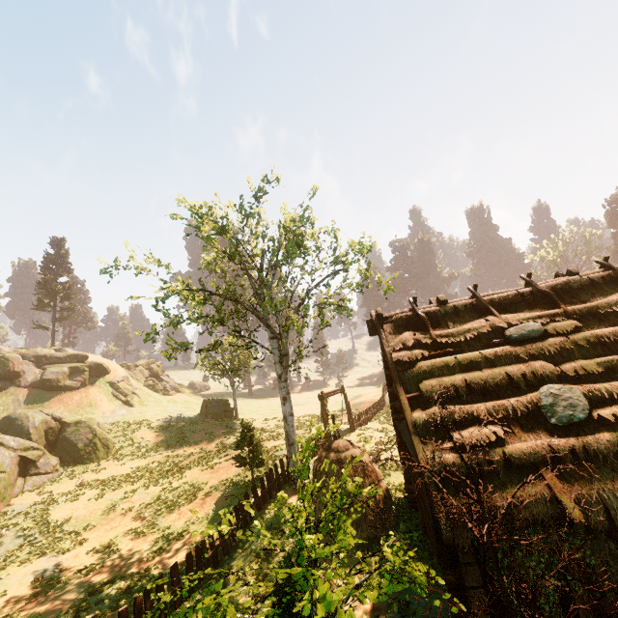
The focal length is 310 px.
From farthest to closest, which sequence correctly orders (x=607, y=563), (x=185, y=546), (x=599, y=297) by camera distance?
(x=185, y=546) → (x=599, y=297) → (x=607, y=563)

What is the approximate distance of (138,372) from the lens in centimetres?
4659

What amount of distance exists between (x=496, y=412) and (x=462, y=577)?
3.22 m

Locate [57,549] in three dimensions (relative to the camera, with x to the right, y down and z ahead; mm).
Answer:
(-12344, 11823, 15164)

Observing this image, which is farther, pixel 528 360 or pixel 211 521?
pixel 211 521

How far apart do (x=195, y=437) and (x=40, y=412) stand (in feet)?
42.7

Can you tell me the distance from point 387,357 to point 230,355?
28.7 meters

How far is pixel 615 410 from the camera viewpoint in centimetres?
621

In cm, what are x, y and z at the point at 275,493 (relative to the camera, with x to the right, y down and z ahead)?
(-167, 925, 1546)

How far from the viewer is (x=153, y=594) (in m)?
4.53

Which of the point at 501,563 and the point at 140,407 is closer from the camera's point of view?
the point at 501,563

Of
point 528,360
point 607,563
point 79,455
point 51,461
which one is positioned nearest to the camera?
point 607,563

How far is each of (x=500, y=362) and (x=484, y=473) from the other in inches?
119

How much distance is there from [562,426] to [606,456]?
2.48 feet

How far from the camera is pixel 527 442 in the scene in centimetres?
625

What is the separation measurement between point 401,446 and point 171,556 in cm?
1074

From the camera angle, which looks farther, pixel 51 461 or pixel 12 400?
pixel 12 400

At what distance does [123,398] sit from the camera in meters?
38.5

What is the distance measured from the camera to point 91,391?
36125mm

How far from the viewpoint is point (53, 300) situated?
4194cm

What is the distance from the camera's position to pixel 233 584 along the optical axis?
10.4m

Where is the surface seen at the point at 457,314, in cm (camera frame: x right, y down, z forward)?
(473, 17, 987)

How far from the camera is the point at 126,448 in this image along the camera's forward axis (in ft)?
93.7
